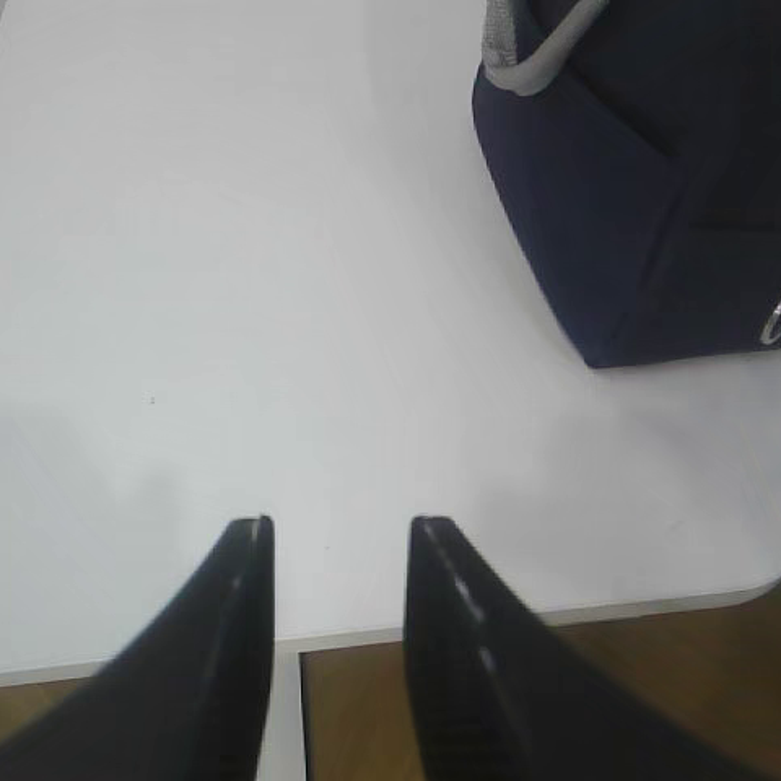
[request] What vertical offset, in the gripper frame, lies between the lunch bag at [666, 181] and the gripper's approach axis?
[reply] 27 mm up
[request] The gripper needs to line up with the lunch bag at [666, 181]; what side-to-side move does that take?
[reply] 127 mm right
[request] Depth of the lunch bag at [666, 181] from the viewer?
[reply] 309 mm
